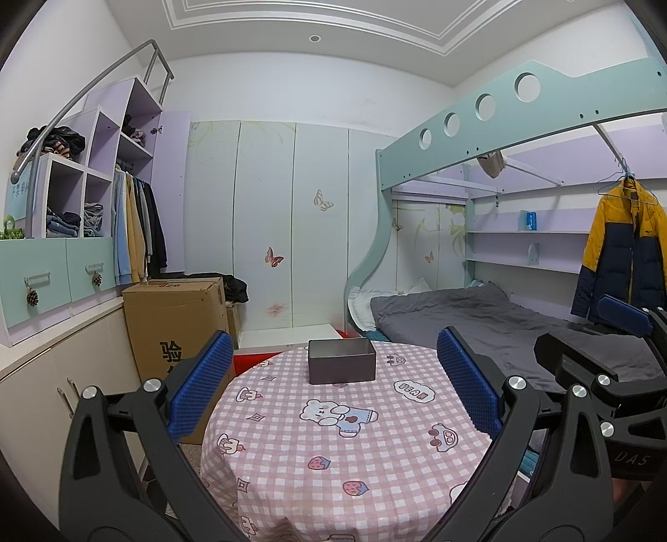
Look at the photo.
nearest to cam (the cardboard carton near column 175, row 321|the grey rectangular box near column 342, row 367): The grey rectangular box.
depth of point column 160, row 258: 1.30 m.
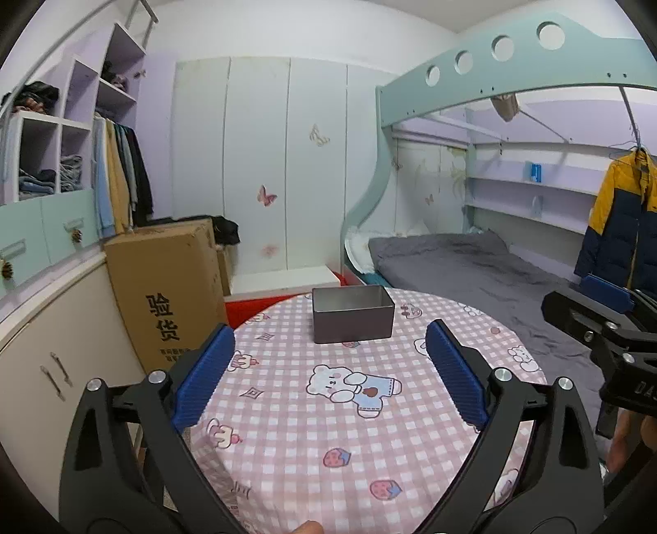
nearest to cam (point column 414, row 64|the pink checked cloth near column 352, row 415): The pink checked cloth near column 352, row 415.
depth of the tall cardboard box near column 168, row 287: 0.82 m.
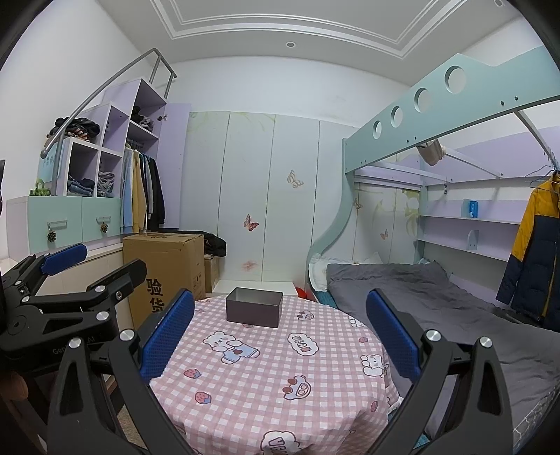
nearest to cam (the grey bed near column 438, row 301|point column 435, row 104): Point column 435, row 104.
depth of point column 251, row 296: 0.62 m.
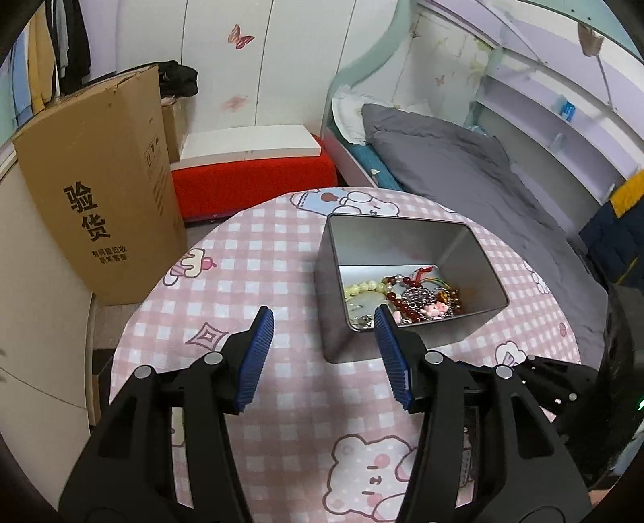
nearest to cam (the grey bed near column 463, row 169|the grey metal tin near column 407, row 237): The grey metal tin.
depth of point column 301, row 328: 0.19 m.
